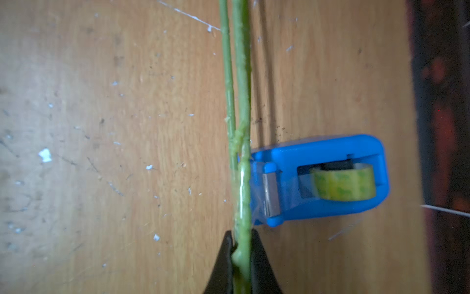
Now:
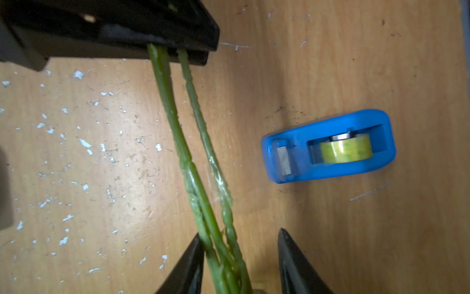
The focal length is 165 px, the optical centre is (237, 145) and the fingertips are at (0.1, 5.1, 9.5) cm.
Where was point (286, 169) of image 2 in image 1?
[274, 205]
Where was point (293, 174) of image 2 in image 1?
[282, 213]
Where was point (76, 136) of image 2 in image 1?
out of view
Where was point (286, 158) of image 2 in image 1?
[275, 189]
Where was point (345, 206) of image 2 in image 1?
[324, 247]
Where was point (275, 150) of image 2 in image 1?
[261, 177]
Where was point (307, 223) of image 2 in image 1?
[284, 274]
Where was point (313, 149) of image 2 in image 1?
[302, 178]
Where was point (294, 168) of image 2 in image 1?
[281, 204]
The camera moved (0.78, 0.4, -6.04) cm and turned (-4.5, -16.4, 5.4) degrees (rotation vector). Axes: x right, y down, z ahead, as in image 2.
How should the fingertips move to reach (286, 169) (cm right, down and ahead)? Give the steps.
Same point in image 1: (274, 205)
Lens distortion: small
With the camera's turn undone = (274, 205) rotated by (4.5, 16.4, -5.4) degrees = (332, 190)
Disparity in x = 332 - 286 = 46 px
Pixels from centre = 332 - 237 = 95 px
Depth = (focal length · move right - pixels from centre · move ahead) / disparity = (165 · 0.78 - 95 · (-6.04)) / 46 = (128.7 - (-573.8)) / 46 = 702.5 / 46 = 15.3 cm
Right of the camera = (x - centre x) · depth / focal length = (286 - 237) · 15.3 / 165 = 4.5 cm
Down from the camera = (y - centre y) · depth / focal length = (169 - 145) · 15.3 / 165 = 2.2 cm
Offset = (right, down, depth) - fingertips = (4.5, 2.2, 15.3) - (0.1, 5.1, 9.5) = (4.4, -2.9, 5.8) cm
If I closed now, would that point be between the fingertips? no
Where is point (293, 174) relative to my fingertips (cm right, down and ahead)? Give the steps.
Same point in image 1: (282, 213)
Lens distortion: small
With the camera's turn undone = (282, 213) rotated by (4.5, 16.4, -5.4) degrees = (343, 199)
Disparity in x = 343 - 293 = 50 px
Pixels from centre = 343 - 237 = 106 px
Depth = (focal length · move right - pixels from centre · move ahead) / disparity = (165 · 0.78 - 106 · (-6.04)) / 50 = (128.7 - (-640.24)) / 50 = 768.94 / 50 = 15.4 cm
Right of the camera ≈ 5.2 cm
Down from the camera ≈ 2.5 cm
Offset = (right, down, depth) - fingertips = (5.2, 2.5, 15.4) - (0.1, 5.1, 9.5) = (5.1, -2.6, 5.9) cm
If I closed now, would that point be between the fingertips? no
